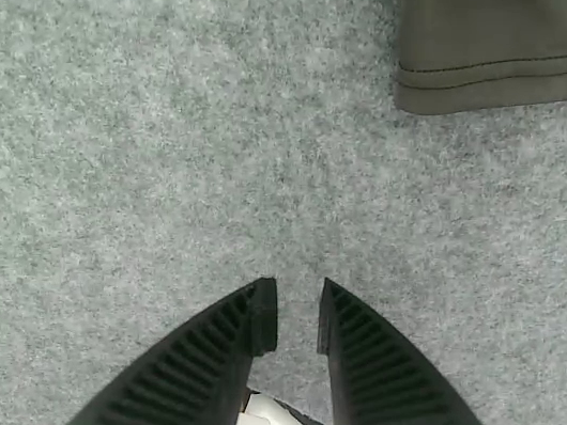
Distance of the spot at pixel (401,1) relative to the spot at pixel (483,103) (m)? Digits only. Answer: 0.052
Estimate the distance from the camera to the spot at pixel (491,347). I need it in m. Digits only. Answer: 0.247
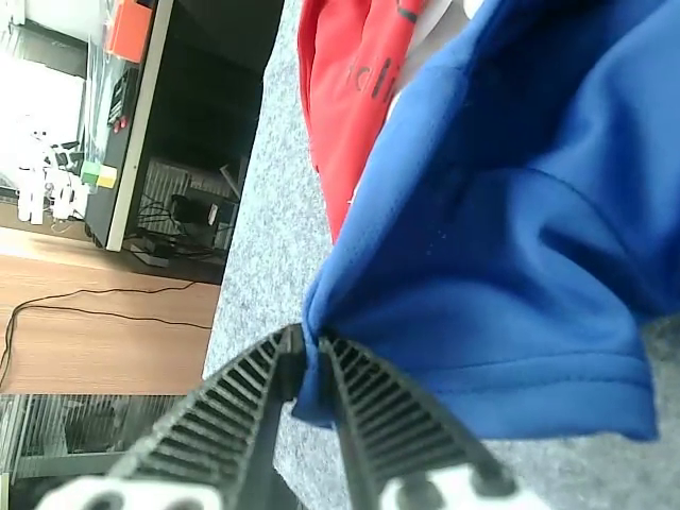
Distance of the spot at pixel (197,81) relative to the spot at pixel (68,418) (m)? Digits only. Answer: 1.586
Estimate the distance from the camera to the spot at pixel (228,268). I need it in m. Digits only. Answer: 0.421
